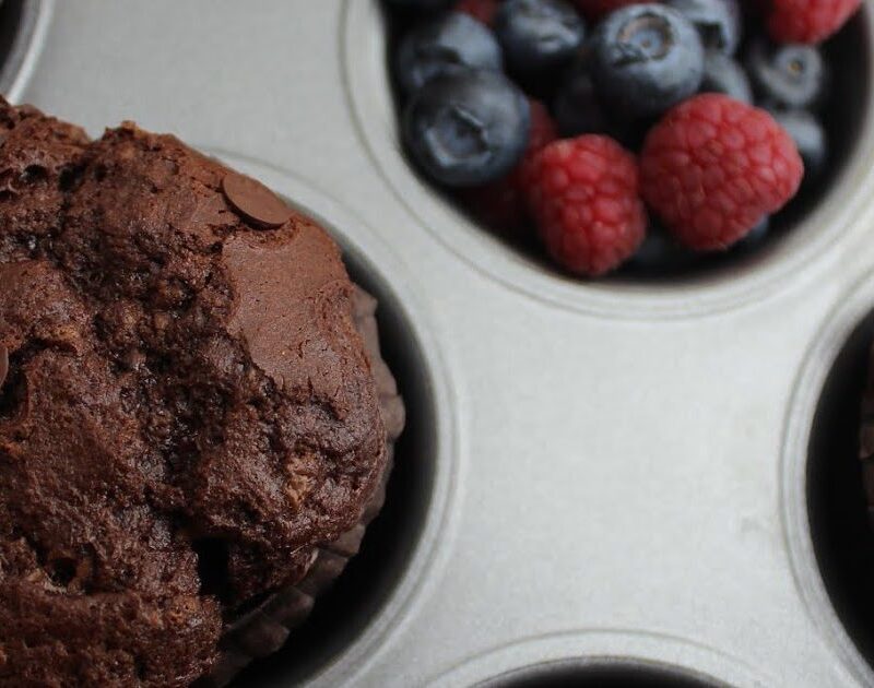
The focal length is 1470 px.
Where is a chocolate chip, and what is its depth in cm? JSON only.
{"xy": [255, 201], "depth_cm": 15.7}
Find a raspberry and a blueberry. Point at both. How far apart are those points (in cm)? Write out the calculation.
Raspberry: at (717, 169), depth ≈ 18.3 cm
Blueberry: at (467, 127), depth ≈ 18.4 cm
Difference in the image plane ≈ 3.2 cm
Depth difference = 18.4 − 18.3 = 0.1 cm
Straight-line distance = √(difference in the image plane² + depth difference²) = √(3.2² + 0.1²) = 3.2 cm
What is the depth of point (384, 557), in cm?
18.0
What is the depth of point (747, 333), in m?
0.189
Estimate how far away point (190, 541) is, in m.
0.149
